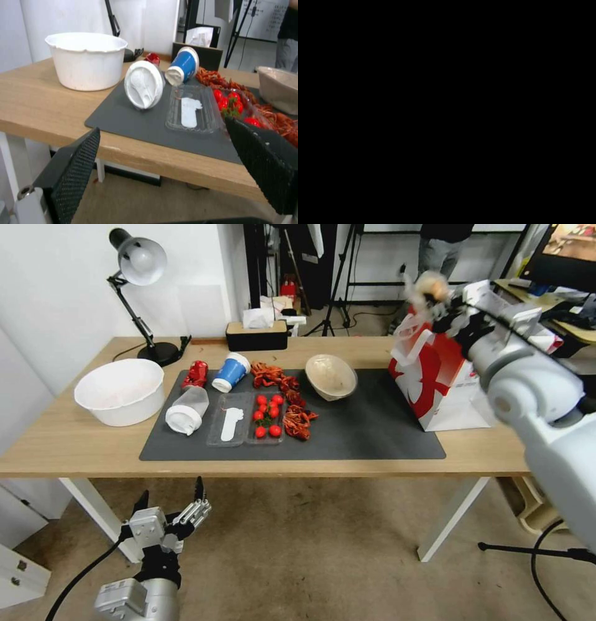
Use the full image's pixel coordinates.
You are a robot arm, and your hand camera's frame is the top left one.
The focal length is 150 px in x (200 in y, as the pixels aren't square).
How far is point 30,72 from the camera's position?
496 mm

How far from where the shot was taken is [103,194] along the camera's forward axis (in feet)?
3.572

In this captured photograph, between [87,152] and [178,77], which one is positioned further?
[178,77]

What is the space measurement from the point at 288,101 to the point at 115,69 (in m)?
0.487

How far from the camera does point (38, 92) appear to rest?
39.9 centimetres

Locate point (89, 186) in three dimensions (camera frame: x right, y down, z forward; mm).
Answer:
(-441, 407, 1126)

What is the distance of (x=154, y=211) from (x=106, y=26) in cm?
93.5

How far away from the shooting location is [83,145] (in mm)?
90

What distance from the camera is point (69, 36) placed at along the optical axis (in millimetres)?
506

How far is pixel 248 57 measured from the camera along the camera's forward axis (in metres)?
2.550

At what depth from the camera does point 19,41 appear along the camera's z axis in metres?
0.871

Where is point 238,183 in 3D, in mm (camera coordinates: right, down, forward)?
(138, 79, 231)

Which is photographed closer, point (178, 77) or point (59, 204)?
point (59, 204)

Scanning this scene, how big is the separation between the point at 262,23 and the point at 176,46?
2.258m

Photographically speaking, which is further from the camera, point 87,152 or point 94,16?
point 94,16

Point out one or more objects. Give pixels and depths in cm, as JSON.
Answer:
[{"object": "blue cup", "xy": [183, 65], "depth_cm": 49.9}, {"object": "lidded cup", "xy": [143, 83], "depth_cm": 34.4}]

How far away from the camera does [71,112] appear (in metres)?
0.339

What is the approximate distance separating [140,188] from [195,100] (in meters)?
0.881
